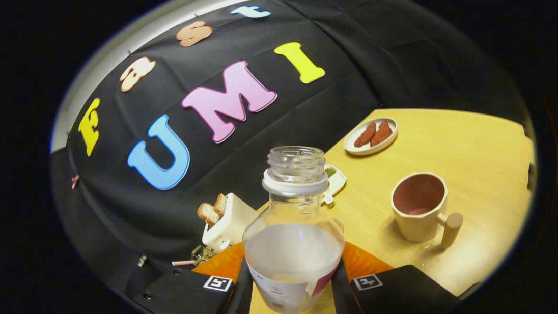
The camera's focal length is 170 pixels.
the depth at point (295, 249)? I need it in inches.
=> 2.8 inches
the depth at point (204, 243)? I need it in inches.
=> 12.2 inches
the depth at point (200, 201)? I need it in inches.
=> 25.6 inches
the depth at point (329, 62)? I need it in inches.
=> 29.6 inches
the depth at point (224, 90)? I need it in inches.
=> 25.6 inches
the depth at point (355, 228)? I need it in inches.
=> 11.0 inches
